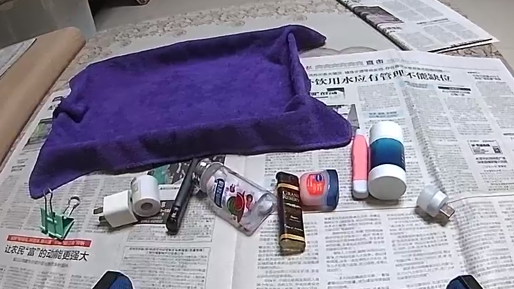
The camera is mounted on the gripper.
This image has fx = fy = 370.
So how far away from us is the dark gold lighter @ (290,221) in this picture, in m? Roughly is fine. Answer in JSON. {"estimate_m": 0.32}
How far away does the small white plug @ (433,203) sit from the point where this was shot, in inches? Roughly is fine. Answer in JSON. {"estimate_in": 12}
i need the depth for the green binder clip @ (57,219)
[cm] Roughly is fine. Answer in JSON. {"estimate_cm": 35}
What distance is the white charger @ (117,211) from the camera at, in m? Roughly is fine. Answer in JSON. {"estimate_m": 0.33}
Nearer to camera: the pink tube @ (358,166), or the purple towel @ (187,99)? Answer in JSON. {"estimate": "pink tube"}
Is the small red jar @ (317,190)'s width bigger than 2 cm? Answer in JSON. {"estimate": true}
